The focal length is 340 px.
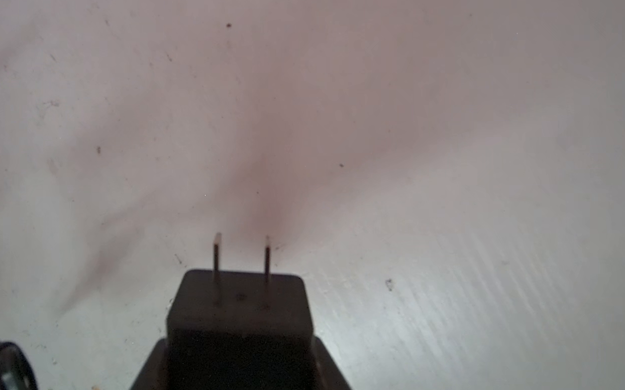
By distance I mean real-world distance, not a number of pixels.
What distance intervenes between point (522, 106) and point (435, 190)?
40 millimetres

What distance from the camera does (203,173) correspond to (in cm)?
13.9

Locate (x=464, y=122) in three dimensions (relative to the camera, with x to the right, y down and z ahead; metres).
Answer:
(0.054, -0.026, 0.141)

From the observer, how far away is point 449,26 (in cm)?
13.3

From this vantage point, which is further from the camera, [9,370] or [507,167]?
[507,167]

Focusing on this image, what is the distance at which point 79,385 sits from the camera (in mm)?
157

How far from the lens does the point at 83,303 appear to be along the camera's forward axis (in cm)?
14.8

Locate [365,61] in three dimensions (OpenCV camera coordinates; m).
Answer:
(0.019, -0.048, 0.134)

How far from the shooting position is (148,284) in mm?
148

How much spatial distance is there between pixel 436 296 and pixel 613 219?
0.211 ft

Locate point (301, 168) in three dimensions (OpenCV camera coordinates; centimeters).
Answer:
(-0.6, -1.0, 14.1)

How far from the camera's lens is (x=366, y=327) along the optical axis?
6.12 inches

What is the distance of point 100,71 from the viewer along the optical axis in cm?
12.7

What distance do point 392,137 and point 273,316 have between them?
0.279 feet

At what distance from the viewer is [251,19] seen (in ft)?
0.420

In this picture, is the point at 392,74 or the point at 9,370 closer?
the point at 9,370

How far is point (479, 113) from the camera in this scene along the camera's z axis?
0.140m

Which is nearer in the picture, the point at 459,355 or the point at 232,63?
the point at 232,63

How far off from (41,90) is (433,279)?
0.607 ft

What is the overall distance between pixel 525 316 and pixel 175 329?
137 millimetres

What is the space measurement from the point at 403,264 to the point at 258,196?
63mm
